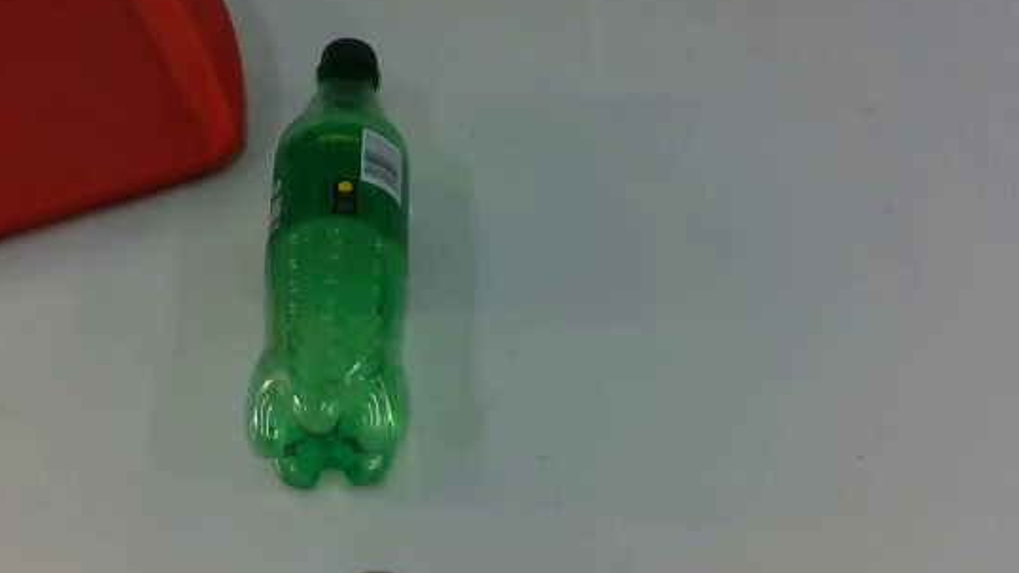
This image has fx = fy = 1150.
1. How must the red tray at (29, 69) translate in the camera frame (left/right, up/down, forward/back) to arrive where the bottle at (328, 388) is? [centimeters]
right by 17.4 cm, then down by 16.3 cm, then back by 19.6 cm
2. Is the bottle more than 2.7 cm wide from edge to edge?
yep
